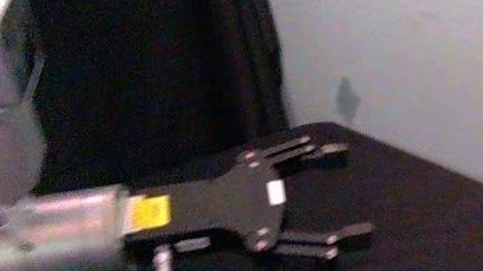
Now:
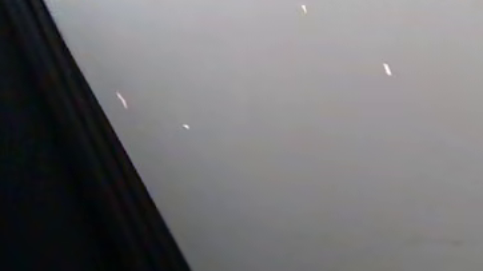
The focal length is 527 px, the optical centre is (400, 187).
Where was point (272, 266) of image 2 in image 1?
[383, 51]
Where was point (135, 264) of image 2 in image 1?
[224, 21]
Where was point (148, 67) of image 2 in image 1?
out of view
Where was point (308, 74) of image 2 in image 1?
out of view
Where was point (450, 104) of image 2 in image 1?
out of view
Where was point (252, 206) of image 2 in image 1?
out of view
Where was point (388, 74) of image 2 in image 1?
out of view
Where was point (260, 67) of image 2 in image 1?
out of view
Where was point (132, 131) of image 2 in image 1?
out of view
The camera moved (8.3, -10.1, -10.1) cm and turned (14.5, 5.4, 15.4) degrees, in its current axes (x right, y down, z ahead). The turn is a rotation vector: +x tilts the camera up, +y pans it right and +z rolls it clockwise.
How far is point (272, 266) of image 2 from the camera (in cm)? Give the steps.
Same point in image 1: (383, 51)
Lens distortion: small
Without the rotation = (383, 51) rotated by (-14.5, -5.4, -15.4) degrees = (317, 201)
Parallax in y = 201 − 266 = -65 px
Pixels from centre = 201 − 187 = 14 px
Depth = (focal length × move down − pixels from centre × move ahead) ÷ parallax = (527 × (-10.1) − 14 × (-10.1)) ÷ (-65) = (-5322.7 − (-141.4)) ÷ (-65) = -5181.3 ÷ (-65) = 79.7 cm
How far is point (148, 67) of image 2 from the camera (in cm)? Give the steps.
Same point in image 1: out of view, so can't triangulate
Depth by eye ≈ 77.4 cm
